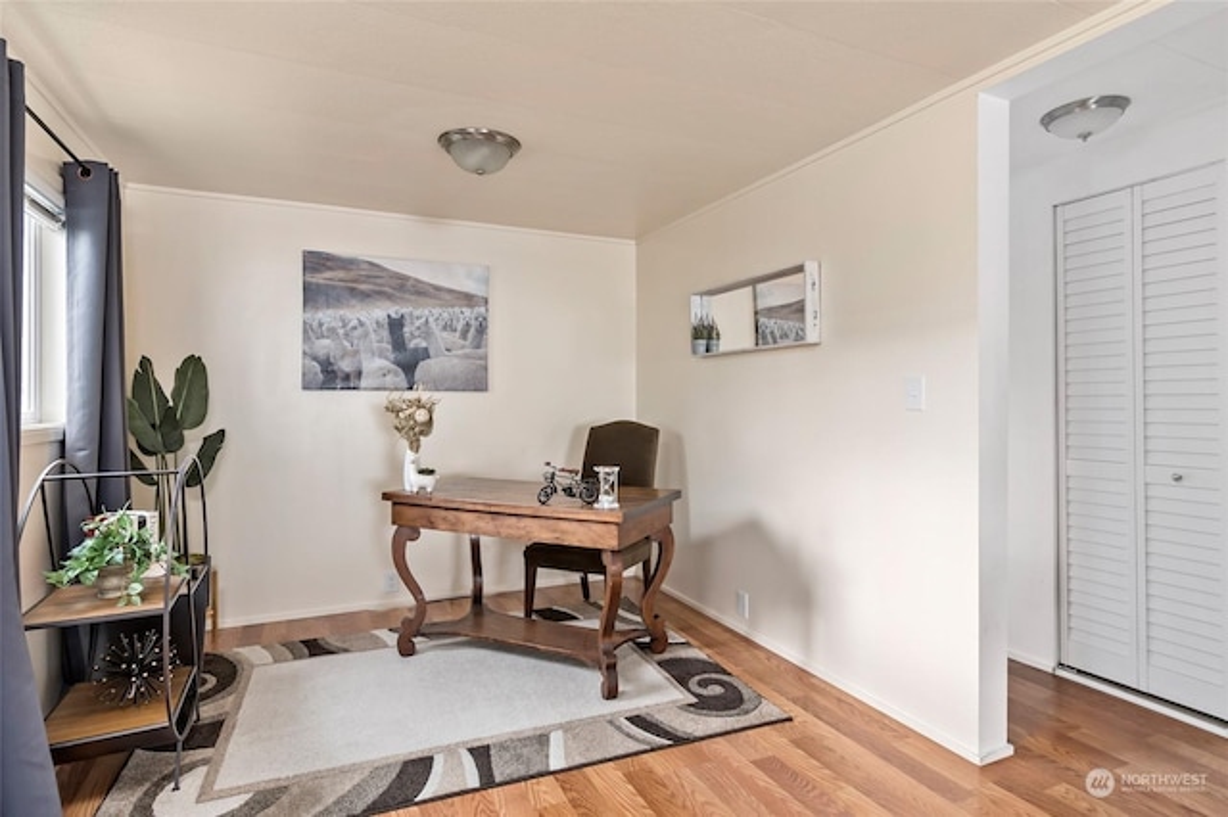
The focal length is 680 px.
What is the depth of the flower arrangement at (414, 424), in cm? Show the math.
Edges: (414, 388), (414, 453)
Actual size ≈ 30.8 cm
Apparent size = 453 - 388 = 65 px
Depth = focal length * actual size / apparent size = 680 * 30.8 / 65 = 322.2 cm
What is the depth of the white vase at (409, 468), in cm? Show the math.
Edges: (410, 448), (408, 492)
Actual size ≈ 20.3 cm
Apparent size = sqrt((410 - 408)^2 + (492 - 448)^2) = 44 px
Depth = focal length * actual size / apparent size = 680 * 20.3 / 44 = 313.7 cm
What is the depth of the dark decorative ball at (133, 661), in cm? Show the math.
Edges: (99, 666), (177, 666)
Actual size ≈ 26.2 cm
Apparent size = 177 - 99 = 78 px
Depth = focal length * actual size / apparent size = 680 * 26.2 / 78 = 228.4 cm
